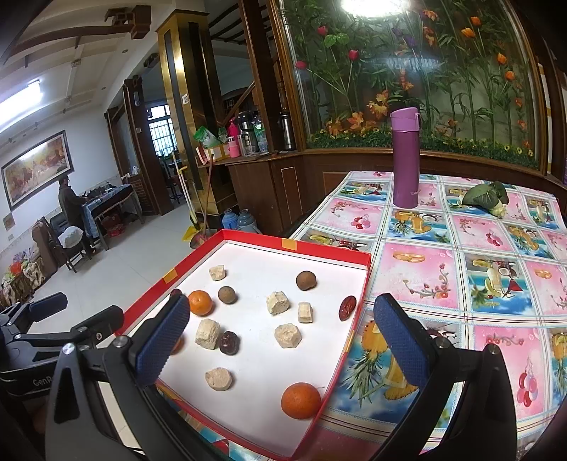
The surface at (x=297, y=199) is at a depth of 161.1 cm.
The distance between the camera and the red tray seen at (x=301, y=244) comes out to 32.0 cm.
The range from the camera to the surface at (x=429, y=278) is 24.5 cm.
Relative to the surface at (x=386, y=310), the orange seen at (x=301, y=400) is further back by 3.9 cm.
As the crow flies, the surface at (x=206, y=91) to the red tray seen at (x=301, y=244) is 217.1 cm.
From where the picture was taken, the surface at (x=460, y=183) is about 43.9 cm away.
